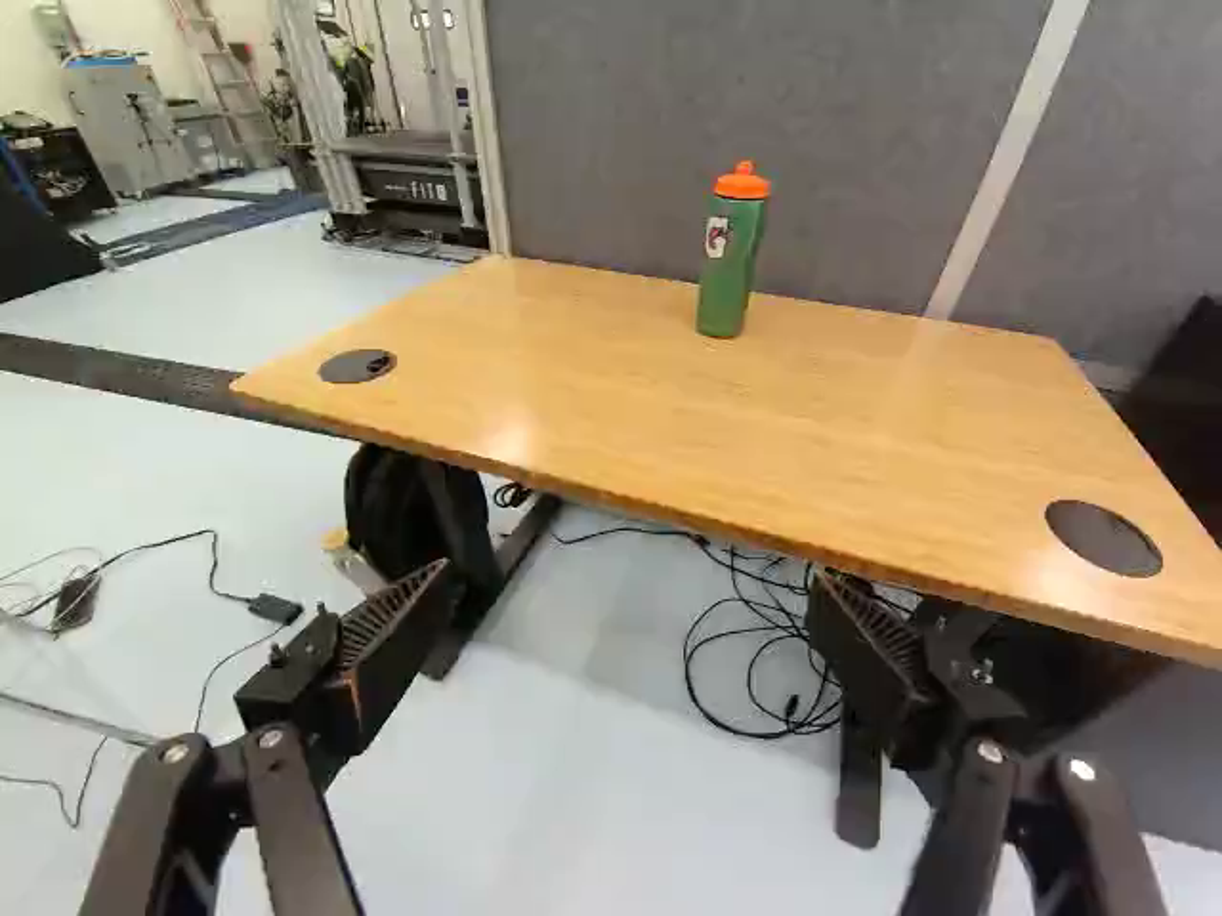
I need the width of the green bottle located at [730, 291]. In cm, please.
Approximately 7.2 centimeters.
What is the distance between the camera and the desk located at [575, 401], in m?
0.545 meters, roughly.
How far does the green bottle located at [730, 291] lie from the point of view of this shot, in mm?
Around 641 millimeters.
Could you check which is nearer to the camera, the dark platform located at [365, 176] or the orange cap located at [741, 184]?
The closer one is the orange cap.
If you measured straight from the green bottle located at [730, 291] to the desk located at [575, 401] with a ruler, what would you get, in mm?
Estimated: 286 millimeters.
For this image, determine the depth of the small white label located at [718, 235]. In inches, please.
The camera is 23.7 inches from the small white label located at [718, 235].
